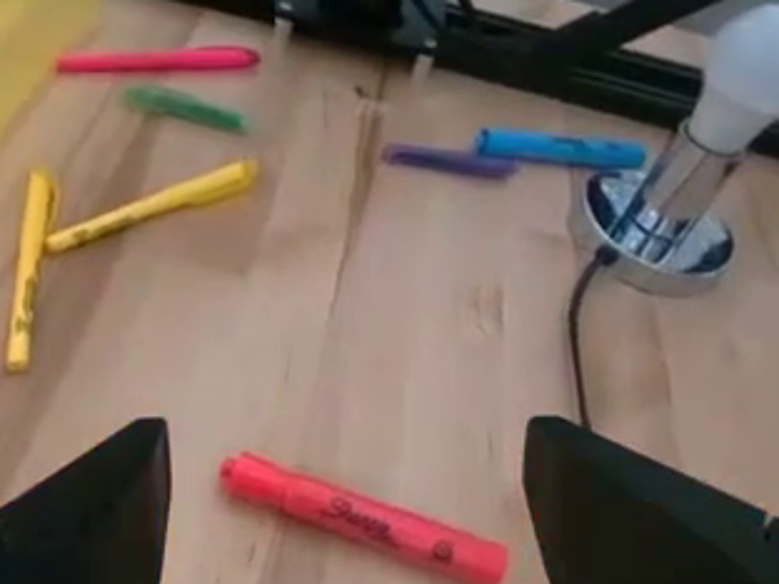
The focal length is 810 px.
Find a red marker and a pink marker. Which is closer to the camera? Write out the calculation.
Red marker: at (320, 502), depth: about 33.0 cm
Pink marker: at (200, 58), depth: about 55.3 cm
Compare the depths: 33.0 < 55.3
Closer: red marker
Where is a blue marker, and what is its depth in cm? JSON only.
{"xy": [605, 153], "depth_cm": 55.3}
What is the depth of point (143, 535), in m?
0.089
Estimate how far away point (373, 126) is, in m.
0.543
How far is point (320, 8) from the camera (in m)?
0.591
